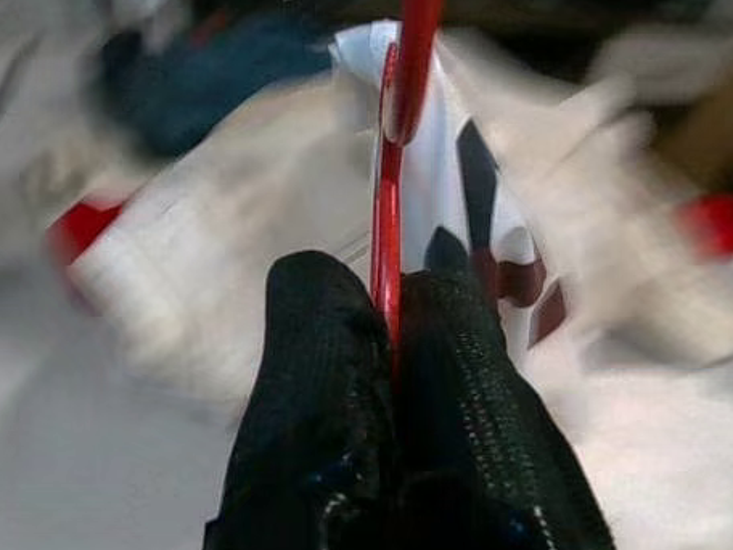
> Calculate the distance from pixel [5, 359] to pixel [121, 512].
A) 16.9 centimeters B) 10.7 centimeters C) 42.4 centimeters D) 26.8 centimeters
B
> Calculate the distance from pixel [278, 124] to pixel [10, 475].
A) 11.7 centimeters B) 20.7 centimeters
B
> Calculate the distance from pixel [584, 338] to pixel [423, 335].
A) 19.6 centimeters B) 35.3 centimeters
B
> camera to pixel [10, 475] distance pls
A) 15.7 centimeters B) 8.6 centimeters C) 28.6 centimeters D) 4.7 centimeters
C
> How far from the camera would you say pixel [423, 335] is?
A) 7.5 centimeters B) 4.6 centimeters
A
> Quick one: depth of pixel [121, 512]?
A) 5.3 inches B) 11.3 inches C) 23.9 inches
B
